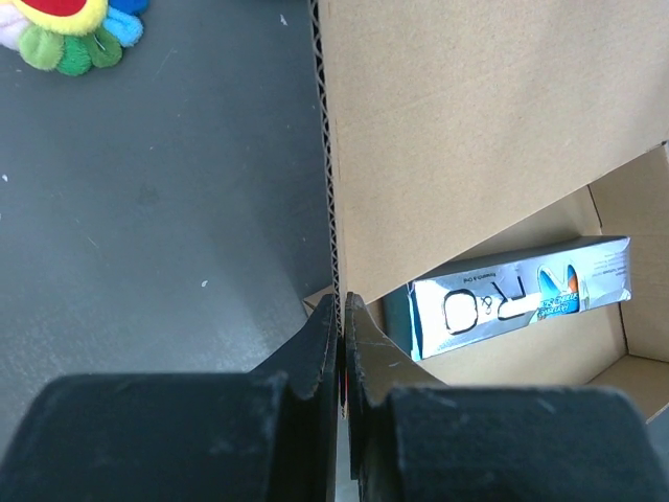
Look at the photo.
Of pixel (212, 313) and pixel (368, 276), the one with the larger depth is pixel (212, 313).
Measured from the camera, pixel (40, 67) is 0.189 m away.
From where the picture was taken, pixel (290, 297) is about 0.248 m away.
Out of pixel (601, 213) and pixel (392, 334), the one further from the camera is pixel (601, 213).
